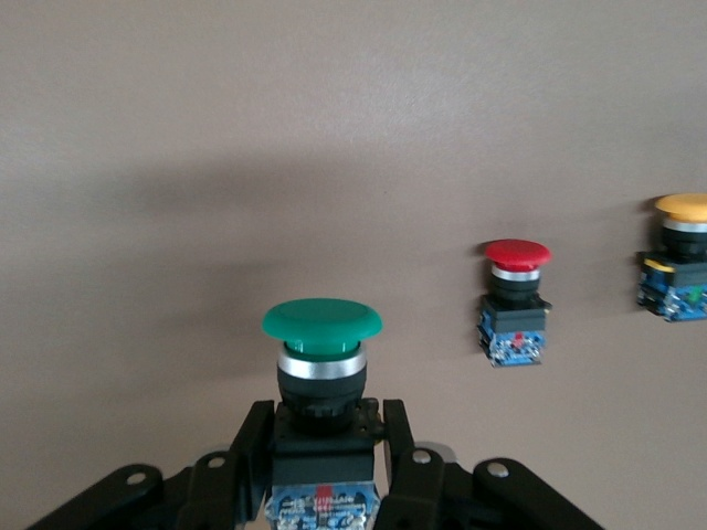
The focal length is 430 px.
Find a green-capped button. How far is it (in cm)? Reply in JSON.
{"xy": [323, 326], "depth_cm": 13.0}
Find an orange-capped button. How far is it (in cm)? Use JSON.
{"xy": [679, 260], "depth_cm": 26.1}
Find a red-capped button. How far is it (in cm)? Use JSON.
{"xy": [516, 304], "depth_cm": 26.2}
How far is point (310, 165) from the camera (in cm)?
25.6
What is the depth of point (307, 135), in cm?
25.1
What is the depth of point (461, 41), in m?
0.24
